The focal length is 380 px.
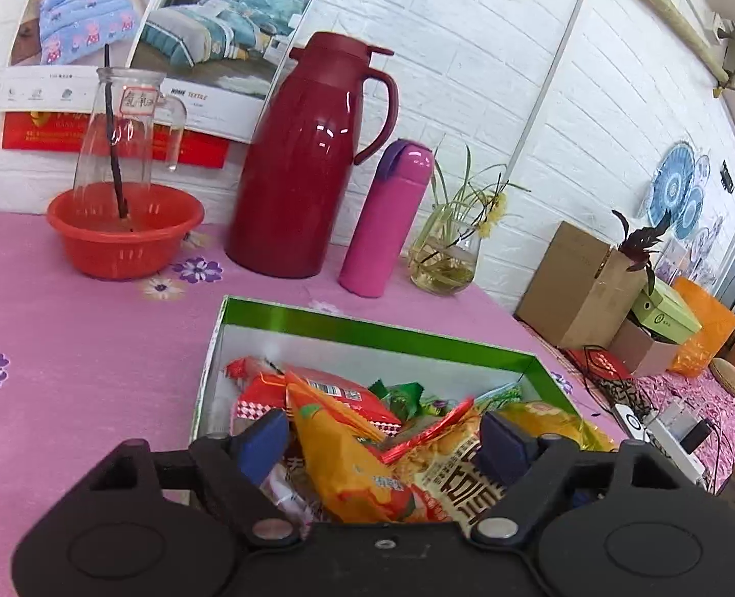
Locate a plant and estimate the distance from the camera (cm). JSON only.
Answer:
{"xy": [445, 261], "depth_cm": 55.8}

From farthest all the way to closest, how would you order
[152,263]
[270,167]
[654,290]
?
[654,290] > [270,167] > [152,263]

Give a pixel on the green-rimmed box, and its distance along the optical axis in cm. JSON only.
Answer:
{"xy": [376, 330], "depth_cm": 28.6}

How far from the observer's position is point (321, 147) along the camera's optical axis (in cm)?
40.9

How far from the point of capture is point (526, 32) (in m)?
0.501

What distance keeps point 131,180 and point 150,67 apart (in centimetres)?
15.7

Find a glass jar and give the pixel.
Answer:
(135, 148)

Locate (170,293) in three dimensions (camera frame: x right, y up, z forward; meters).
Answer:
(-0.199, 0.008, 0.350)

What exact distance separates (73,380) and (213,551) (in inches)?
9.83

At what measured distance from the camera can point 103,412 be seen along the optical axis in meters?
0.204

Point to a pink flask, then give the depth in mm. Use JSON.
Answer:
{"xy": [386, 217], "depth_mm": 439}

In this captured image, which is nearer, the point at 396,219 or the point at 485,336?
the point at 396,219

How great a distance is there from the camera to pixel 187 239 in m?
0.449

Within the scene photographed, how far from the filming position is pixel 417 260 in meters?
0.563

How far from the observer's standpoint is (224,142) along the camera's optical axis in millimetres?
451

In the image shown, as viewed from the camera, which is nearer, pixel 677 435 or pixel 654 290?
pixel 677 435

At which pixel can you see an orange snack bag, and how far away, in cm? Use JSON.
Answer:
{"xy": [347, 467], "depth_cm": 12.7}

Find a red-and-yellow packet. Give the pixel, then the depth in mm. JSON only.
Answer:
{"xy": [458, 480], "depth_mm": 166}

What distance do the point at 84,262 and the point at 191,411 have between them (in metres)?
0.204

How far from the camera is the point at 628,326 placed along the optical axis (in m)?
0.810

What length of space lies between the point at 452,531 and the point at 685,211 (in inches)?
56.77

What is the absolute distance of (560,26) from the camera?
0.505 meters

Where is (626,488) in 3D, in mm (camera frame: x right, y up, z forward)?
(55, -40, 60)
